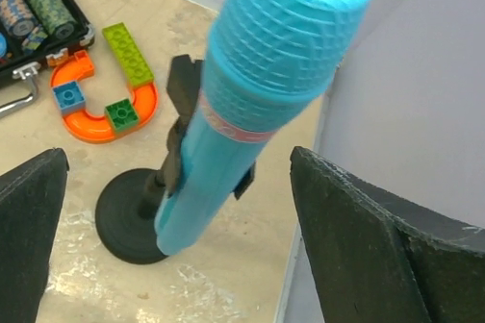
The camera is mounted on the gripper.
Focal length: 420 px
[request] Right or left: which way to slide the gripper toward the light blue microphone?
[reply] right
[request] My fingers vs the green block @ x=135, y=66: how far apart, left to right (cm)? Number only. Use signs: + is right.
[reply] -5.7
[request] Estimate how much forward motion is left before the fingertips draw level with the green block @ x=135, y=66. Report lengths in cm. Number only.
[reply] 33.2
